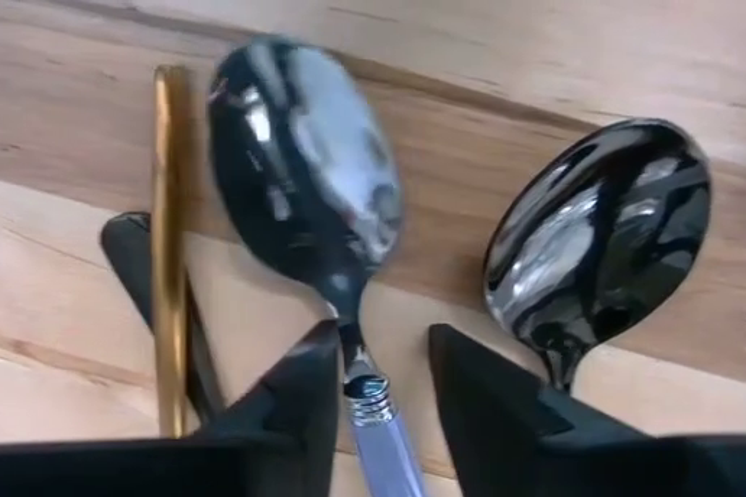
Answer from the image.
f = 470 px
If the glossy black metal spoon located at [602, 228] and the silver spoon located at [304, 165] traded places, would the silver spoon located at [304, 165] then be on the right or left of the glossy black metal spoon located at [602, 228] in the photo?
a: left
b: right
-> b: right
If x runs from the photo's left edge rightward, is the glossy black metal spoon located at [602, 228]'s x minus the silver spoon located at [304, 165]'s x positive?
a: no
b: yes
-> b: yes
